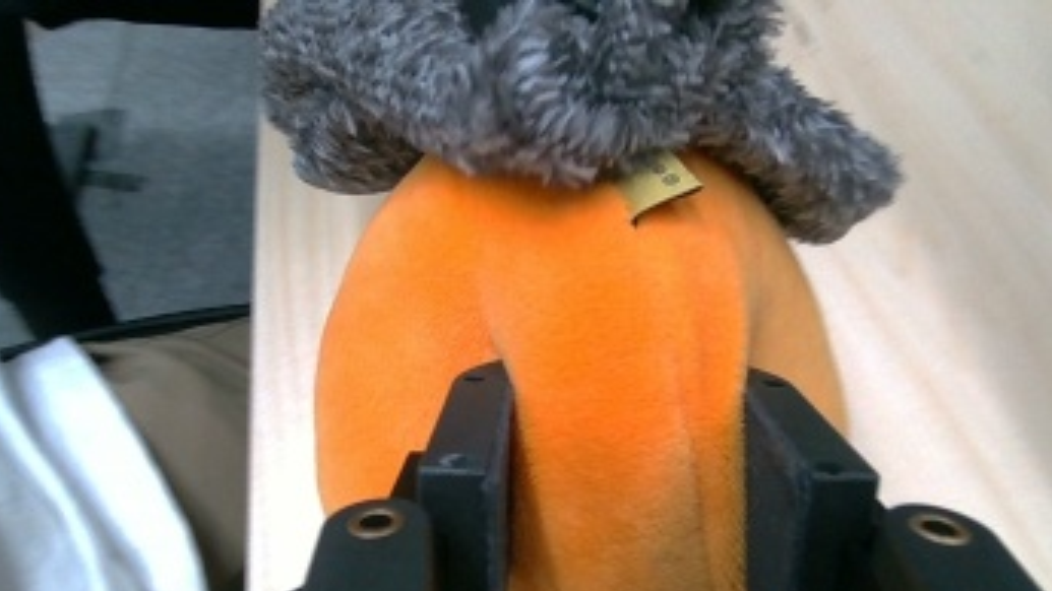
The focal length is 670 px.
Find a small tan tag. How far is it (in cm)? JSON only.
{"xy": [660, 187], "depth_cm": 9.4}
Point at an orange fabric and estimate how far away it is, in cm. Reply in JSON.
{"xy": [620, 412], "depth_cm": 8.7}
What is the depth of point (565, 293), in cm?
9.2
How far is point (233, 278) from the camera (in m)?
1.11
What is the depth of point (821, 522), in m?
0.07
